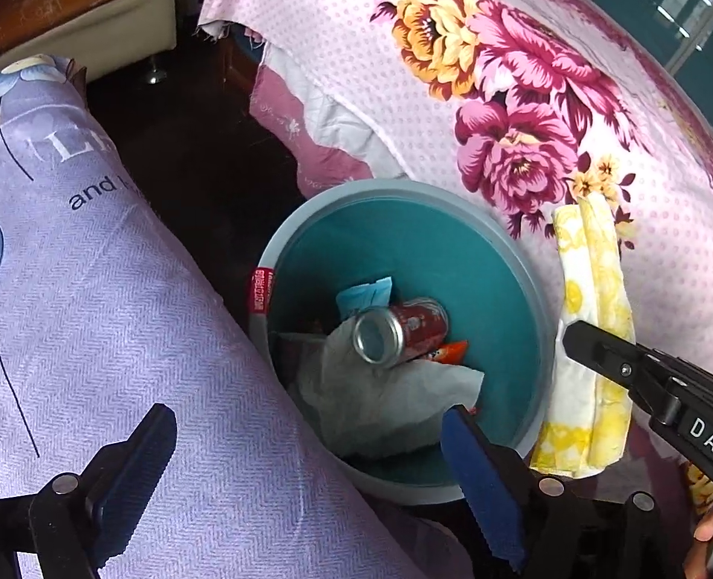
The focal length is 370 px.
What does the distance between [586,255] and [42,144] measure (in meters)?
0.321

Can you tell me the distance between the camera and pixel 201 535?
0.374ft

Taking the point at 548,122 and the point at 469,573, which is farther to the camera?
the point at 548,122

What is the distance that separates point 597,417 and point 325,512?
13.3 centimetres

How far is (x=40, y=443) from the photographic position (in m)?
0.106

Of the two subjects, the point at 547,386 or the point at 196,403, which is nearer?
the point at 196,403

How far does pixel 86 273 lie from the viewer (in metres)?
0.143

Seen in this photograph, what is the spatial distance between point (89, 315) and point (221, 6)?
493 millimetres

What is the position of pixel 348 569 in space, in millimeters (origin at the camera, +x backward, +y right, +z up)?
(-124, 1, -117)

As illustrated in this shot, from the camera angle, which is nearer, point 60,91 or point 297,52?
point 60,91

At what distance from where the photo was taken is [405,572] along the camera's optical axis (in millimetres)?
133

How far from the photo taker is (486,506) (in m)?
0.079

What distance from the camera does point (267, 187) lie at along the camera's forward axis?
0.846 metres

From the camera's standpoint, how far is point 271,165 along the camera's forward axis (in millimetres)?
871

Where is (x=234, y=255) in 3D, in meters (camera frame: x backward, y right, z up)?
(-0.766, -0.260, 0.076)

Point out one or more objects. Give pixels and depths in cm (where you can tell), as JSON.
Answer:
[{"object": "purple floral cloth", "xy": [15, 307], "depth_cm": 12.4}, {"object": "pink floral cloth", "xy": [528, 101], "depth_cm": 27.2}, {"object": "red cola can", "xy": [398, 331]}, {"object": "teal bin", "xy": [492, 258], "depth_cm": 31.2}]

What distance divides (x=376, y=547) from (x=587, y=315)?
14.3cm

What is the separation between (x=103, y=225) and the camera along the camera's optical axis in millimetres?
155
